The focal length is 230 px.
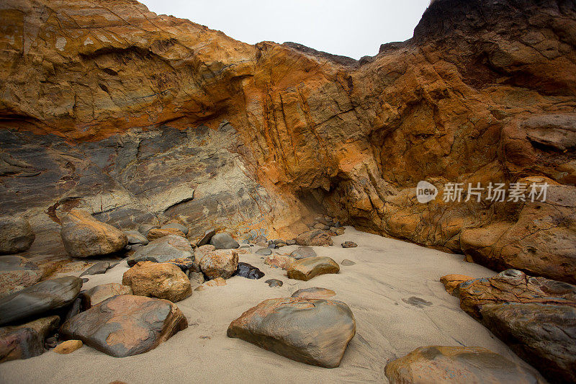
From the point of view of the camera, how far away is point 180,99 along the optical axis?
256 inches

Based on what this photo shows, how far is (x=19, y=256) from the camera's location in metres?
3.28

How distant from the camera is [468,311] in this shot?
2184mm

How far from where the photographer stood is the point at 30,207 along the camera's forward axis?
4.90 metres

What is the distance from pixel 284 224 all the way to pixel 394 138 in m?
3.50

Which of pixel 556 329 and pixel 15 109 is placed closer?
pixel 556 329

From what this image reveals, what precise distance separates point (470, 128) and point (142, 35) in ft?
26.6

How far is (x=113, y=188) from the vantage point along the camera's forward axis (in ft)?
18.8

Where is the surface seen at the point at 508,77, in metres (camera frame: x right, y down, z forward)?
(4.34, -2.25, 4.50)

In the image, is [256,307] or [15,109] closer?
[256,307]

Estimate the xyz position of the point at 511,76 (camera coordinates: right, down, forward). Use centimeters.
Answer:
(436, -225, 447)

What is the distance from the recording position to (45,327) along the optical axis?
1.85 meters

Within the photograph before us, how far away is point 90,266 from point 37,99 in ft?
15.6

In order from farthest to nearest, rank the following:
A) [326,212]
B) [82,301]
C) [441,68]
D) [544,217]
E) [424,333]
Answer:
[326,212]
[441,68]
[544,217]
[82,301]
[424,333]

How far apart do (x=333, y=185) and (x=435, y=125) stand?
281 centimetres

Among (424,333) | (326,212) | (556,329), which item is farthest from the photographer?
(326,212)

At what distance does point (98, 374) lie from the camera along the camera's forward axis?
1.38 metres

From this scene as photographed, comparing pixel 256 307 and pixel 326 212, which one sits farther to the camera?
pixel 326 212

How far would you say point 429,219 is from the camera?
457cm

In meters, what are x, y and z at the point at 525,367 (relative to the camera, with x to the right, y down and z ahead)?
(1.54, 1.14, 1.48)

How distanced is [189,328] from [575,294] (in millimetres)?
3287

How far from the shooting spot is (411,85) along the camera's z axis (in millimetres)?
5227

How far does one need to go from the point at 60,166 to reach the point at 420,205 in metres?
8.38
